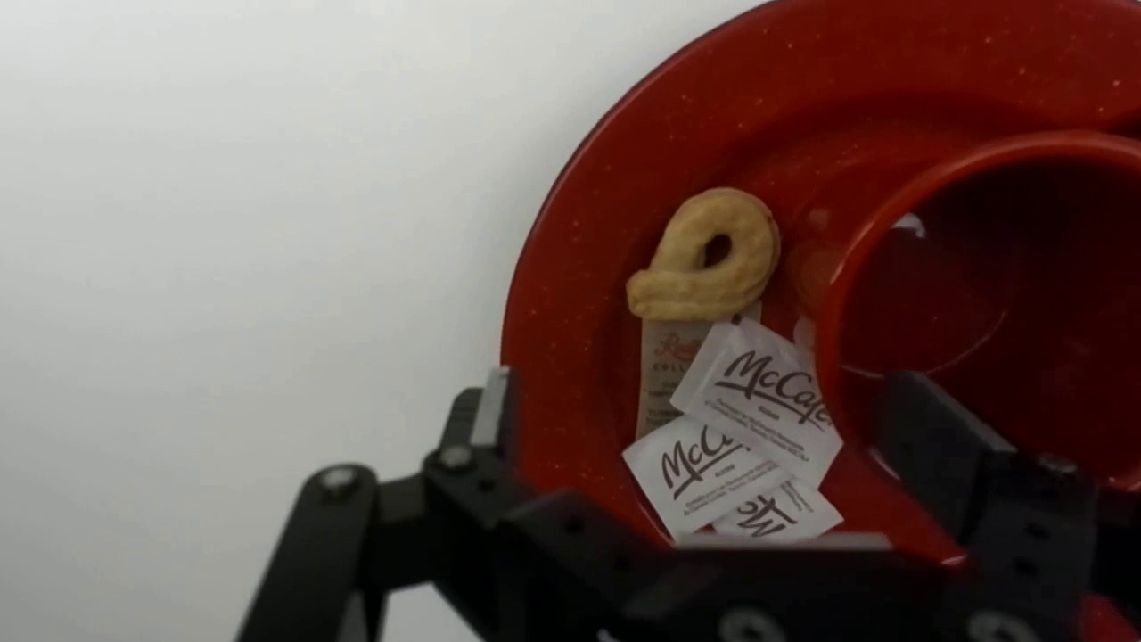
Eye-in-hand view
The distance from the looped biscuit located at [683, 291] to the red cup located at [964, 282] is 9 centimeters.
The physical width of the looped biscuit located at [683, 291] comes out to 4 centimeters.
